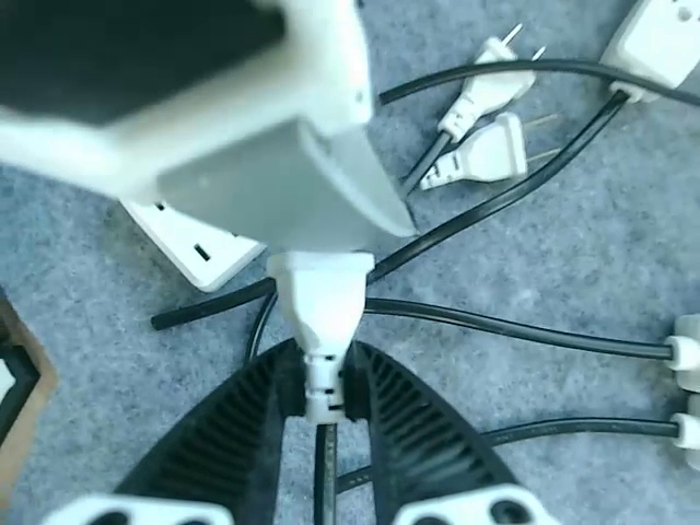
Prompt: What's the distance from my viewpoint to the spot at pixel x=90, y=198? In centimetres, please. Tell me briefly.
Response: Somewhere near 17.5cm.

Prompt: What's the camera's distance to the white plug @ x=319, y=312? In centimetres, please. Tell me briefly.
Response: 11.0cm, roughly.

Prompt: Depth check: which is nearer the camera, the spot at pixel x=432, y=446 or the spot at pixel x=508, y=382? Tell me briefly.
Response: The spot at pixel x=432, y=446, it seems.

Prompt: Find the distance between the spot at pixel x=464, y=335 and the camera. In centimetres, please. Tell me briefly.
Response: Maybe 18.0cm.

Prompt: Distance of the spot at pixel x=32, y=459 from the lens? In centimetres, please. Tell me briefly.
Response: 16.1cm, roughly.

